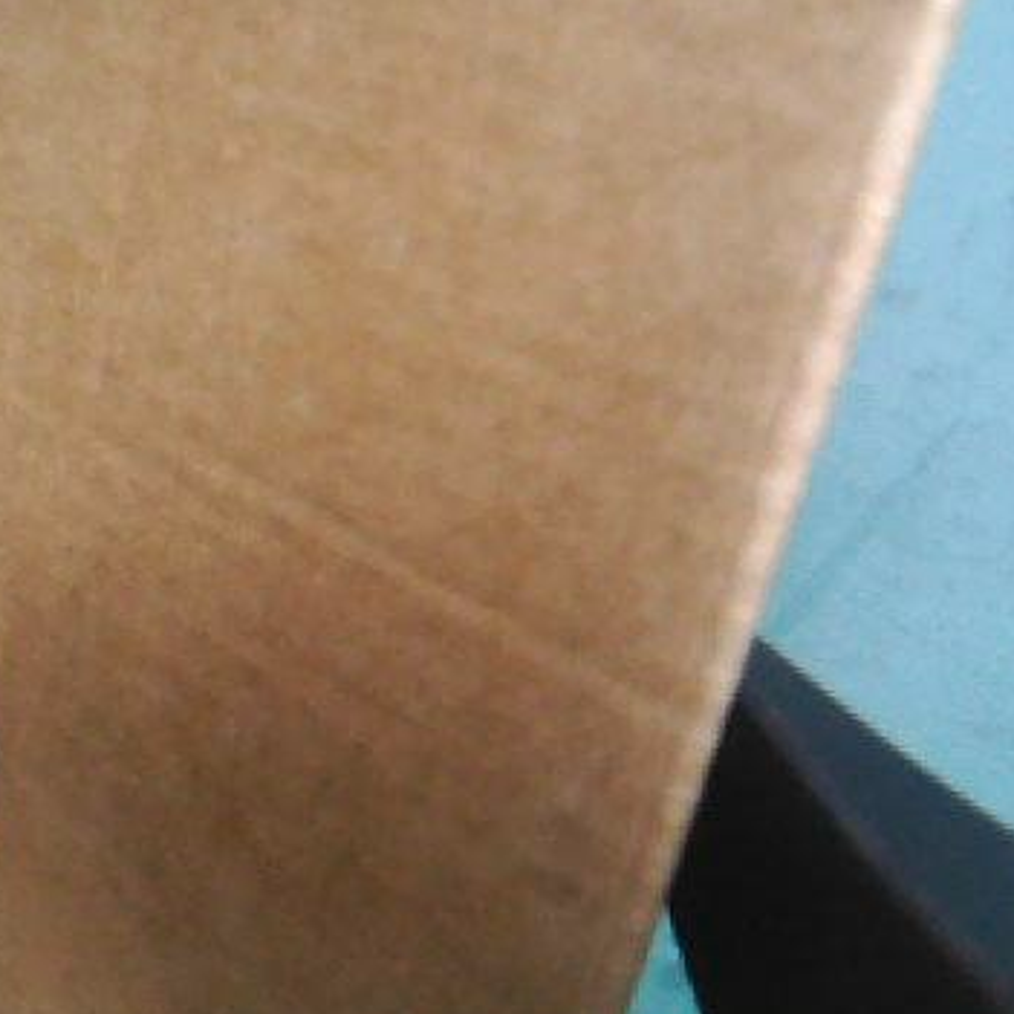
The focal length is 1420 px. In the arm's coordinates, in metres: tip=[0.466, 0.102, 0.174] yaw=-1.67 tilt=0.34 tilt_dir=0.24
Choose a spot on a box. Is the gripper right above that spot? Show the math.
Box: at (333, 345)
Going straight down, the gripper lands at: (315, 713)
Error right in the picture ≈ 0.000 m
Error up in the picture ≈ 0.031 m
Picture right, in the arm's axes = (cos(yaw), sin(yaw)) = (cos(-1.67), sin(-1.67)) = (-0.099, -0.995)
Picture up, in the arm's axes = (-sin(yaw), cos(yaw)) = (0.995, -0.099)
Move = error right × picture right + error up × picture up = 0.000 × (-0.099, -0.995) + 0.031 × (0.995, -0.099) = (0.031, -0.003) m
Target = tip + move = (0.466, 0.102) + (0.031, -0.003) = (0.497, 0.099) m
Length of the move = √(0.031² + (-0.003)²) = 0.031 m
Lined up (within 0.02 m)? 0.031 ≥ 0.02, so no
